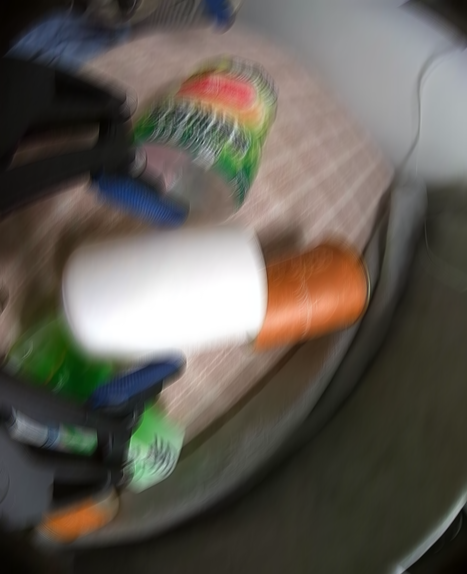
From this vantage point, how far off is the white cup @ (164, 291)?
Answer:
Looks like 8.5 centimeters.
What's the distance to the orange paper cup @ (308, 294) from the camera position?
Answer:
Maybe 12.5 centimeters.
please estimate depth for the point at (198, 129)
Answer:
Around 7.5 centimeters.
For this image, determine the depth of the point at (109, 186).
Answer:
I'd estimate 6.3 centimeters.
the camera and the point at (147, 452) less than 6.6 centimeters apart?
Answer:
No
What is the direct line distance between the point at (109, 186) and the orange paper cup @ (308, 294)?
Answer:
Close to 11.4 centimeters.
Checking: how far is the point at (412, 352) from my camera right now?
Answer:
14.2 centimeters from the camera.
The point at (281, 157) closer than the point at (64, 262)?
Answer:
No
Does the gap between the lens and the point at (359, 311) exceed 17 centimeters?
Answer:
No
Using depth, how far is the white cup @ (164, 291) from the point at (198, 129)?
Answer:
That's roughly 7.1 centimeters.
